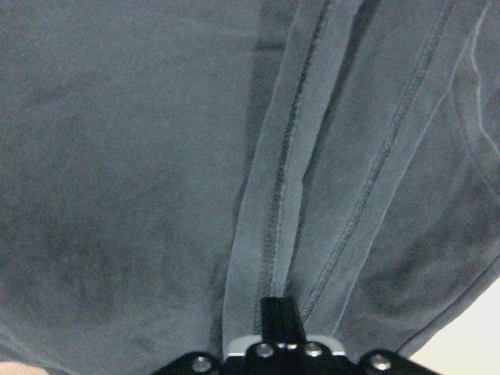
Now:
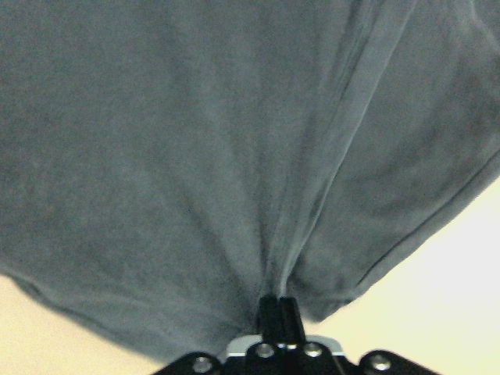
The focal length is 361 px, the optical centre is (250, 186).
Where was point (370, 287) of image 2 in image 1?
hidden
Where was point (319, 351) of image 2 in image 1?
on the gripper
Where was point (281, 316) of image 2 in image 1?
on the gripper
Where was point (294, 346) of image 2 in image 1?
on the gripper
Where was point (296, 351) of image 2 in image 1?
on the gripper
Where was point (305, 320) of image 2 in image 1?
out of view
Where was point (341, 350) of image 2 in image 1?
on the gripper
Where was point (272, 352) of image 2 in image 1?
on the gripper
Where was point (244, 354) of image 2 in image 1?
on the gripper
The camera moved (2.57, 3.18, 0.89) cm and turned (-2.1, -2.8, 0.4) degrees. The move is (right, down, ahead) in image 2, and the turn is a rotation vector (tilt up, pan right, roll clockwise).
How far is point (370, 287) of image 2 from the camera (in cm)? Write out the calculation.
Same point in image 1: hidden, so can't triangulate
Estimated depth ~ 19.1 cm
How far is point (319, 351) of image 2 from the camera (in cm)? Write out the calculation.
Same point in image 1: it moves with the camera, so can't triangulate
Estimated depth ~ 10.6 cm
